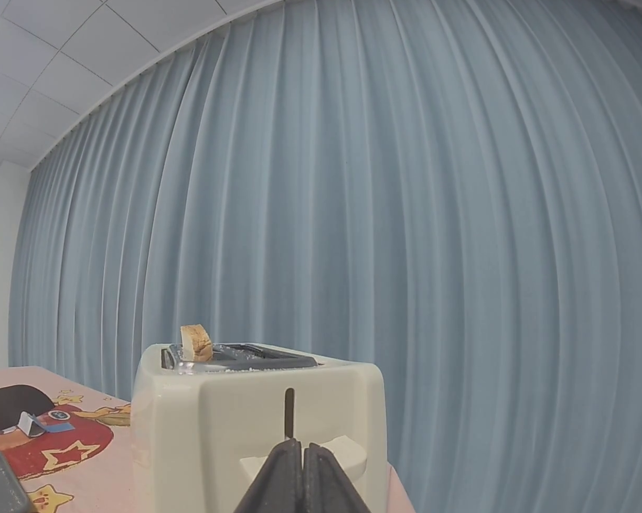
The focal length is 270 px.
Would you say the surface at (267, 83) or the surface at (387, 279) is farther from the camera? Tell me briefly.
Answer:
The surface at (267, 83), it's more distant.
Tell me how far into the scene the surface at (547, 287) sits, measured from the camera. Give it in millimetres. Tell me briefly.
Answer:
Somewhere near 713 millimetres.
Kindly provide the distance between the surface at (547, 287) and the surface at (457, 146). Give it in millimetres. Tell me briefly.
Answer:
Close to 552 millimetres.
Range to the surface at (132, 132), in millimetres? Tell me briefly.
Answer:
1465 millimetres.
